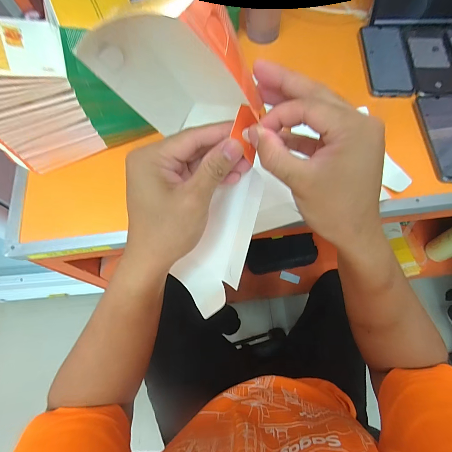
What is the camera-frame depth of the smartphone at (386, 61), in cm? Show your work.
Edges: (378, 26), (392, 97)
Real size across the line of sight ≈ 13.2 cm
Size in pixels = sqrt((392 - 378)^2 + (97 - 26)^2) = 72 px
Focal length ≈ 250 px
Distance = focal length * real size / size in pixels = 250 * 13.2 / 72 = 45.8 cm
